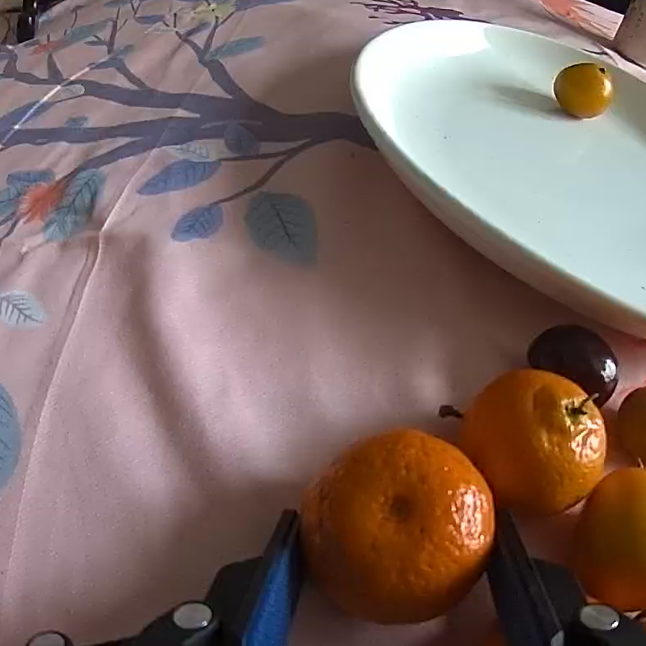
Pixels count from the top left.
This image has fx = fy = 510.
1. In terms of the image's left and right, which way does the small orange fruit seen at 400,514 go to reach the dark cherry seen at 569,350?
right
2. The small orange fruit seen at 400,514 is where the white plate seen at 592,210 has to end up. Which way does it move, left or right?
left
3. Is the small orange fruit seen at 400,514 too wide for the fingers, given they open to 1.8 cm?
Yes
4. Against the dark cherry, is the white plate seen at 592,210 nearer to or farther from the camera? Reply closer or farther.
farther
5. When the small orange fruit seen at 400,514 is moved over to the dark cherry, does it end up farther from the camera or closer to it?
farther
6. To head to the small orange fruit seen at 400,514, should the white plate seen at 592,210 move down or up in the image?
down
